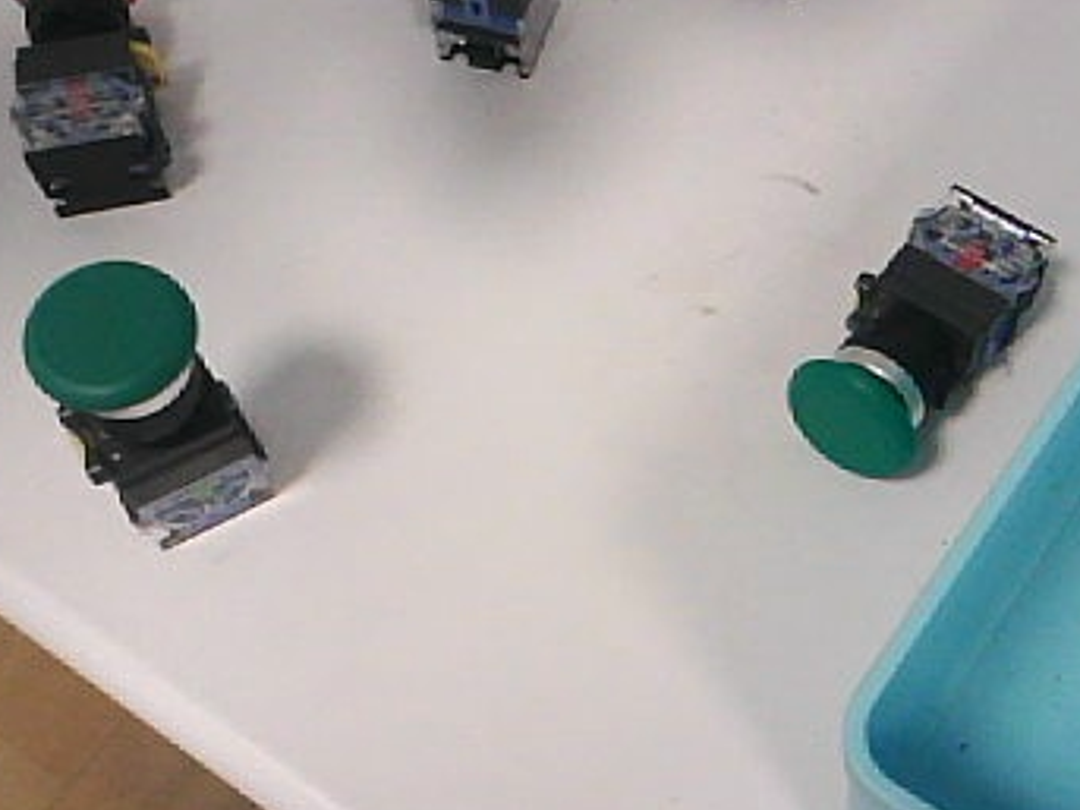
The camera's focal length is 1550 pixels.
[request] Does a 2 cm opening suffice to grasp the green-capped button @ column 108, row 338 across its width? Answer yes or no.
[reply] No
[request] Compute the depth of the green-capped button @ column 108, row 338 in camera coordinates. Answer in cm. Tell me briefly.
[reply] Close to 34.1 cm.
